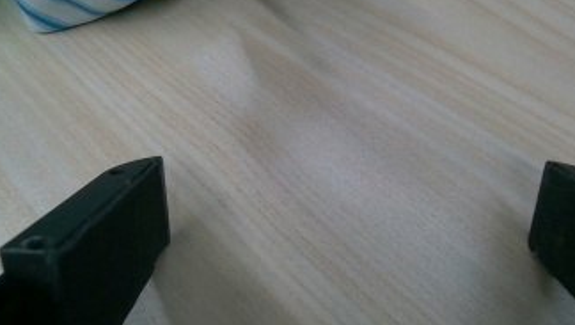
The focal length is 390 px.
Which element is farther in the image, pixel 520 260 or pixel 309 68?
pixel 309 68

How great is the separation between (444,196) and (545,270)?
0.03 m

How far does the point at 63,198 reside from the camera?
0.353 feet

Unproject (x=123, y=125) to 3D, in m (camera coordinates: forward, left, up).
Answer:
(0.116, 0.048, 0.011)

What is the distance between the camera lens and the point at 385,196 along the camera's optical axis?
103mm

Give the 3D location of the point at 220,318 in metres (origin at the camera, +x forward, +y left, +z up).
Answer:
(0.093, 0.015, -0.037)

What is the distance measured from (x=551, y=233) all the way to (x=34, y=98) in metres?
0.14

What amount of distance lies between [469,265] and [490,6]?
9.2cm

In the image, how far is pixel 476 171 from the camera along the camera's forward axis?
10.5cm

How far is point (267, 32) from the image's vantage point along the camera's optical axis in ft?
0.42

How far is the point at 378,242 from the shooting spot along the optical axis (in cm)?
9.8

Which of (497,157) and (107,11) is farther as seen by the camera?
(107,11)

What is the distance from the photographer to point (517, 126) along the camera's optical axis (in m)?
0.11

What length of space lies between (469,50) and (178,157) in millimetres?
98

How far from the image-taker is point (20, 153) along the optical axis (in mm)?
115

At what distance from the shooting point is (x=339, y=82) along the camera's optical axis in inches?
4.69

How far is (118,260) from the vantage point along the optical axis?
64 mm

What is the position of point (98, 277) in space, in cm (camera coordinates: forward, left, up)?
(5.9, 2.8, -1.7)

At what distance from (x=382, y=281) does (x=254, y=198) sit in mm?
39

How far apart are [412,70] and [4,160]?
12.4 centimetres

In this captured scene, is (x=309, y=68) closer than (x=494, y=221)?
No
